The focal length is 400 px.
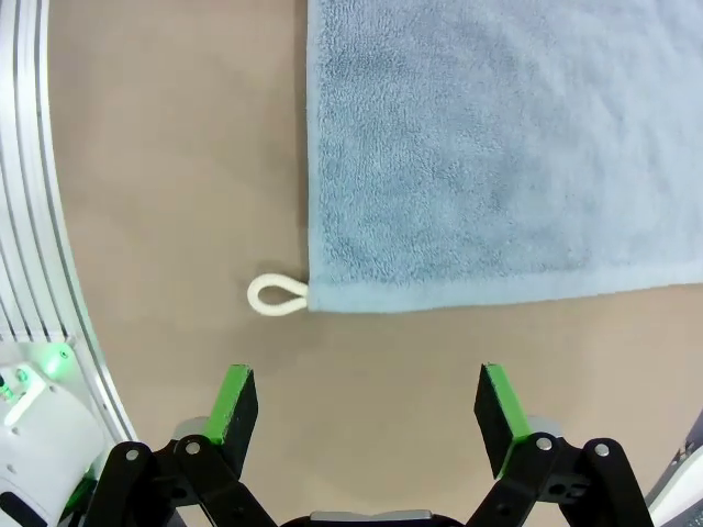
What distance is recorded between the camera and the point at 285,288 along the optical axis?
0.200 meters

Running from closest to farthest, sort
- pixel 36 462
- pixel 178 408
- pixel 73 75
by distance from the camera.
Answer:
pixel 73 75 < pixel 178 408 < pixel 36 462

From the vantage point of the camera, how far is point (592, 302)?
23.2 centimetres

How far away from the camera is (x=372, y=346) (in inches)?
8.87

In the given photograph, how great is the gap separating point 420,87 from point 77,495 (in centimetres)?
55.9

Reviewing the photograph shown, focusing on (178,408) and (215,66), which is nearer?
(215,66)

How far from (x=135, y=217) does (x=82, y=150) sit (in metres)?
0.047

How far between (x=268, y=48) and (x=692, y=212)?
30.0 centimetres

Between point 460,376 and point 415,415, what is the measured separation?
41 mm

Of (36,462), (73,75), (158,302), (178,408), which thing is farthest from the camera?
(36,462)

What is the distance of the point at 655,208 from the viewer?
0.686ft

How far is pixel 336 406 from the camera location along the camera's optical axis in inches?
9.49

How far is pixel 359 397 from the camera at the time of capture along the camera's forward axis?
240mm

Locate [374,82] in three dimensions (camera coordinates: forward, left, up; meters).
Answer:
(0.169, -0.010, 0.086)

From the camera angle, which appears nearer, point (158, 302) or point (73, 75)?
point (73, 75)

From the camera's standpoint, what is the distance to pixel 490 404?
4.63 inches

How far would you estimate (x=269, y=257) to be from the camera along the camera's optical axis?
0.649 ft

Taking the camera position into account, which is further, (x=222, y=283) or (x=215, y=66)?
(x=222, y=283)

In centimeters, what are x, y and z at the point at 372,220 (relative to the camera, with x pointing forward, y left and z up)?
(19.5, -1.0, 2.5)

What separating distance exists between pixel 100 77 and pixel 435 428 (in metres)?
0.295

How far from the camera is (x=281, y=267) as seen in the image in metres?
0.201

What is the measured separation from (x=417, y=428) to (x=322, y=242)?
150 mm

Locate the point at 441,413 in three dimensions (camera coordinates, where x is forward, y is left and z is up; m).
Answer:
(0.253, -0.060, -0.097)
